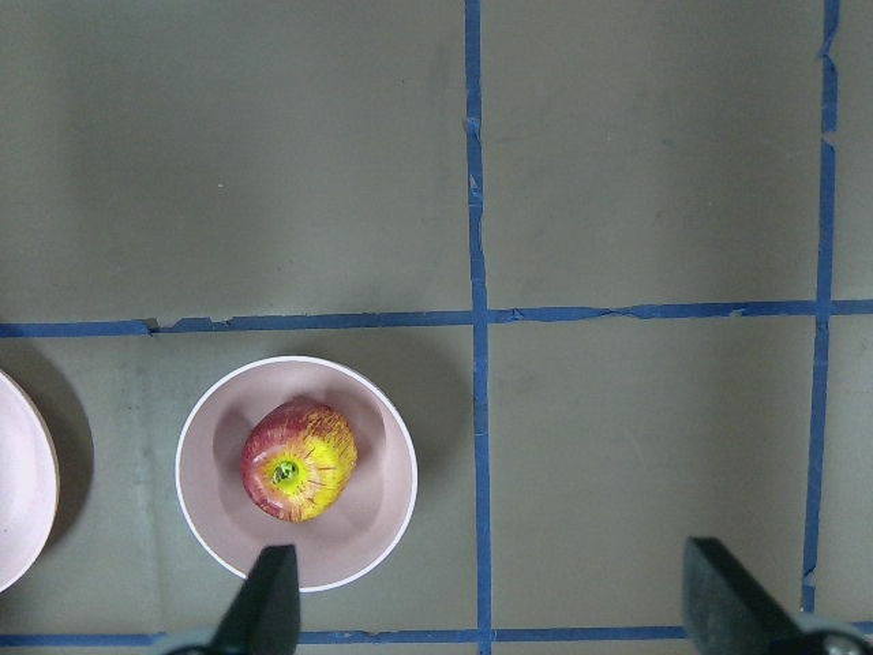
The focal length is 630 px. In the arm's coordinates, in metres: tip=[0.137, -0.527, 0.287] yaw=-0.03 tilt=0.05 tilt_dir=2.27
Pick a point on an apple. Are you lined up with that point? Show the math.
Apple: at (298, 460)
Spot straight below the gripper: (471, 387)
Gap right in the image ~ -0.109 m
Gap up in the image ~ -0.035 m
Image right, in the arm's axes = (cos(yaw), sin(yaw)) = (cos(-0.03), sin(-0.03)) = (1.000, -0.030)
Image up, in the arm's axes = (-sin(yaw), cos(yaw)) = (0.030, 1.000)
Move = gap right * image right + gap up * image up = -0.109 * (1.000, -0.030) + (-0.035) * (0.030, 1.000) = (-0.110, -0.032) m
Goal = tip + move = (0.137, -0.527) + (-0.110, -0.032) = (0.027, -0.559) m
Distance to move = sqrt((-0.110)**2 + (-0.032)**2) = 0.115 m
Lined up (within 0.02 m)? 0.115 >= 0.02, so no
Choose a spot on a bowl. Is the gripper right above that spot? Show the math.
Bowl: at (341, 545)
Spot straight below the gripper: (471, 387)
Gap right in the image ~ -0.089 m
Gap up in the image ~ -0.101 m
Image right, in the arm's axes = (cos(yaw), sin(yaw)) = (cos(-0.03), sin(-0.03)) = (1.000, -0.030)
Image up, in the arm's axes = (-sin(yaw), cos(yaw)) = (0.030, 1.000)
Move = gap right * image right + gap up * image up = -0.089 * (1.000, -0.030) + (-0.101) * (0.030, 1.000) = (-0.092, -0.098) m
Goal = tip + move = (0.137, -0.527) + (-0.092, -0.098) = (0.045, -0.625) m
Distance to move = sqrt((-0.092)**2 + (-0.098)**2) = 0.134 m
Lined up (within 0.02 m)? 0.134 >= 0.02, so no
